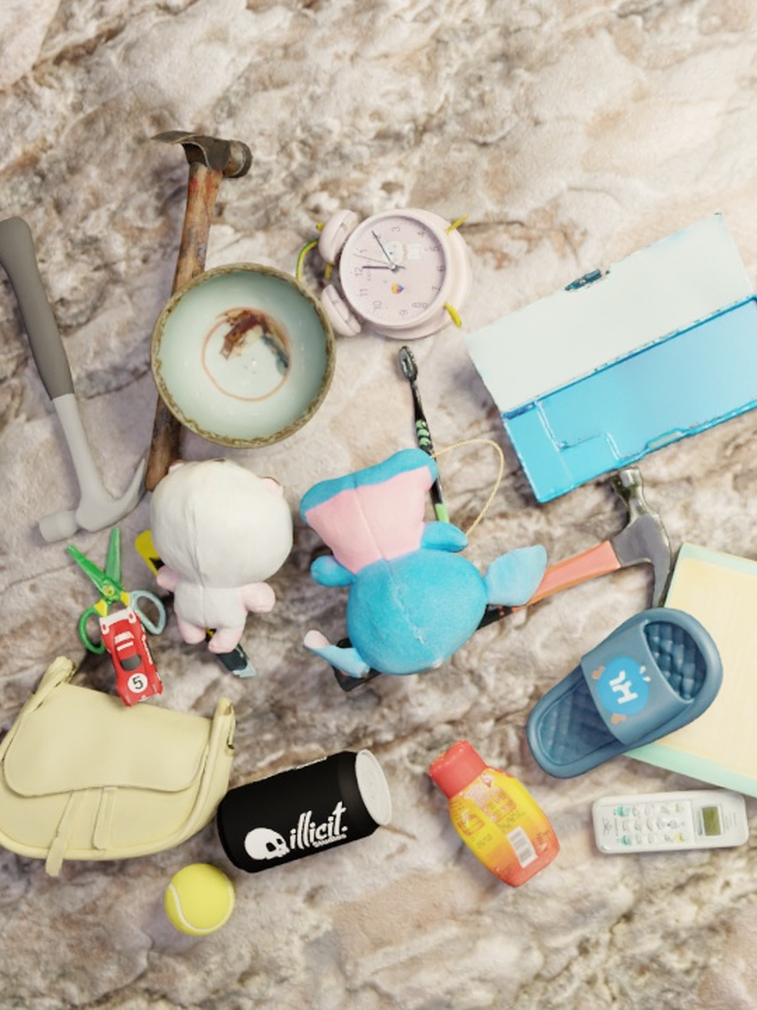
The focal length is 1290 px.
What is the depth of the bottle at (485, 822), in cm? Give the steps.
Opposite edges: (445, 752), (539, 872)
True size across the view ≈ 13.8 cm
Apparent size = √((539 − 445)² + (872 − 752)²) = 152 px
Depth = focal length × true size / apparent size = 1290 × 13.8 / 152 = 117.1 cm
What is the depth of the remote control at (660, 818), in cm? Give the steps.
Opposite edges: (593, 826), (747, 817)
True size across the view ≈ 13.7 cm
Apparent size = √((747 − 593)² + (826 − 817)²) = 154 px
Depth = focal length × true size / apparent size = 1290 × 13.7 / 154 = 114.8 cm
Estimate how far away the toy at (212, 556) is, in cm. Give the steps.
Opposite edges: (221, 460), (221, 654)
True size across the view ≈ 17.7 cm
Apparent size = 654 − 460 = 194 px
Depth = focal length × true size / apparent size = 1290 × 17.7 / 194 = 117.7 cm
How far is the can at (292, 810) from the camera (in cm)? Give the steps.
Opposite edges: (218, 838), (387, 782)
True size across the view ≈ 16.3 cm
Apparent size = √((387 − 218)² + (838 − 782)²) = 178 px
Depth = focal length × true size / apparent size = 1290 × 16.3 / 178 = 118.1 cm
